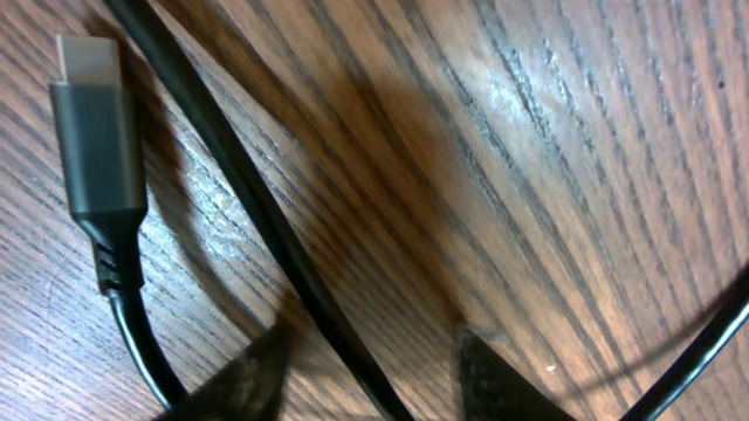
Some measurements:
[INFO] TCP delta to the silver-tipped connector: left: 2 in, up: 3 in, back: 0 in
